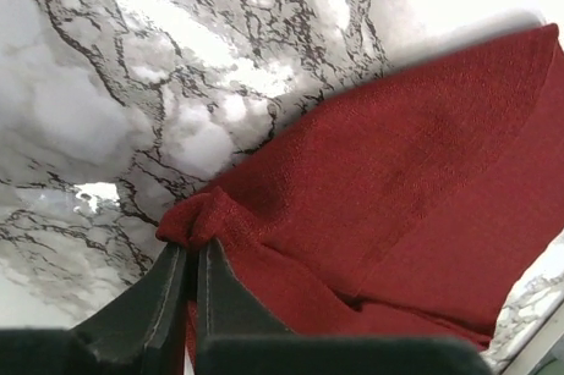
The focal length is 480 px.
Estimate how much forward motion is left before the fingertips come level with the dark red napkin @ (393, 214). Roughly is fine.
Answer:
about 6 cm
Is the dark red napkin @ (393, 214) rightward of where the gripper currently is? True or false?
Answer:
true
